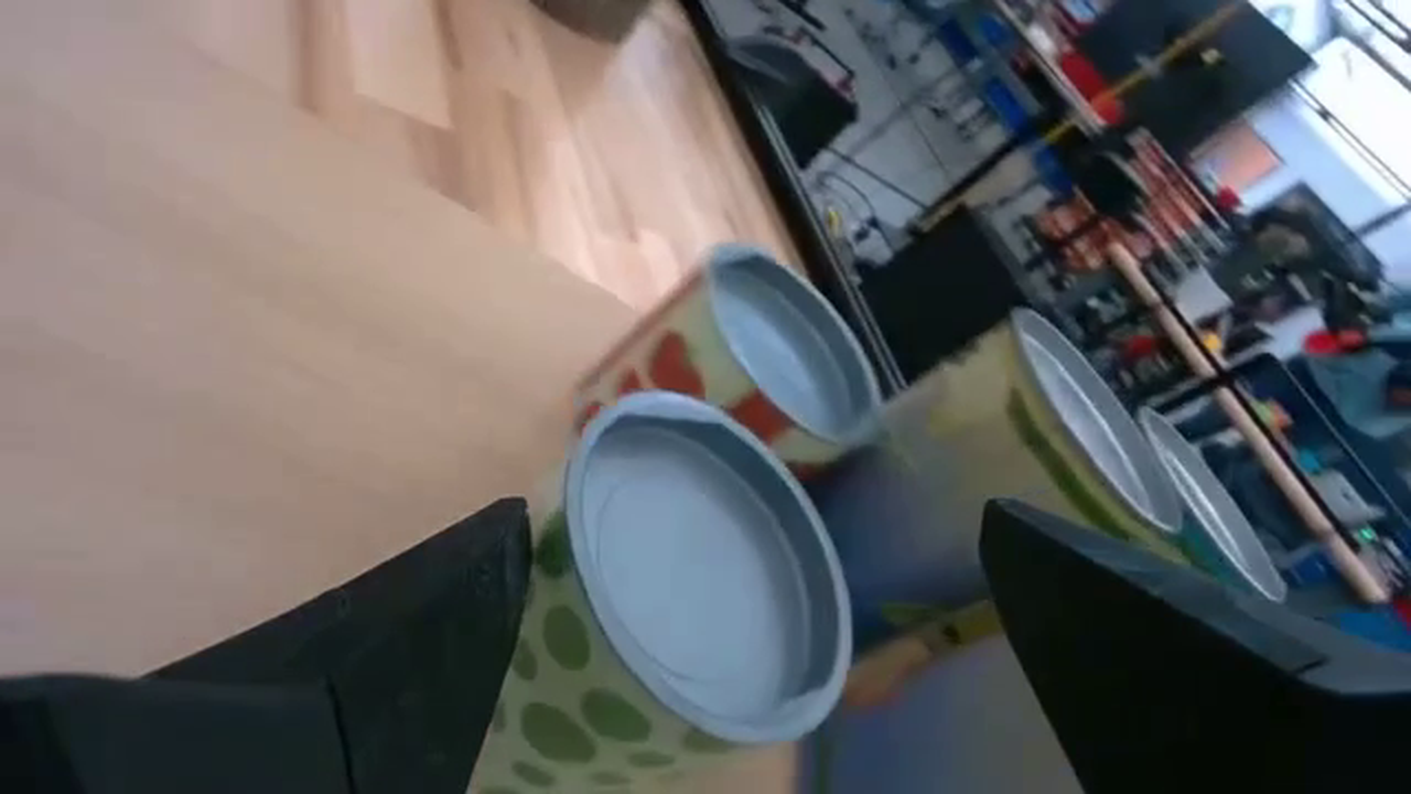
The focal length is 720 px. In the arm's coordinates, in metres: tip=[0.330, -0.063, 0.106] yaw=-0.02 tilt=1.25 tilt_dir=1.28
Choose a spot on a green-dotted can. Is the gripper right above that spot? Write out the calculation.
Green-dotted can: at (704, 578)
Going straight down, the gripper lands at: (677, 585)
Gap right in the picture ~ 0.006 m
Gap up in the picture ~ 0.003 m
Picture right, in the arm's axes = (cos(yaw), sin(yaw)) = (cos(-0.02), sin(-0.02)) = (1.000, -0.020)
Picture up, in the arm's axes = (-sin(yaw), cos(yaw)) = (0.020, 1.000)
Move = gap right * picture right + gap up * picture up = 0.006 * (1.000, -0.020) + 0.003 * (0.020, 1.000) = (0.006, 0.003) m
Goal = tip + move = (0.330, -0.063) + (0.006, 0.003) = (0.336, -0.060) m
Distance to move = sqrt(0.006**2 + 0.003**2) = 0.007 m
Lined up (within 0.02 m)? 0.007 < 0.02, so yes
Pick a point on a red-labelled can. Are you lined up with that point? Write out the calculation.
Red-labelled can: at (777, 362)
Going straight down, the gripper lands at: (677, 585)
Gap right in the picture ~ 0.030 m
Gap up in the picture ~ 0.078 m
Picture right, in the arm's axes = (cos(yaw), sin(yaw)) = (cos(-0.02), sin(-0.02)) = (1.000, -0.020)
Picture up, in the arm's axes = (-sin(yaw), cos(yaw)) = (0.020, 1.000)
Move = gap right * picture right + gap up * picture up = 0.030 * (1.000, -0.020) + 0.078 * (0.020, 1.000) = (0.032, 0.077) m
Goal = tip + move = (0.330, -0.063) + (0.032, 0.077) = (0.362, 0.014) m
Distance to move = sqrt(0.032**2 + 0.077**2) = 0.083 m
Lined up (within 0.02 m)? 0.083 >= 0.02, so no
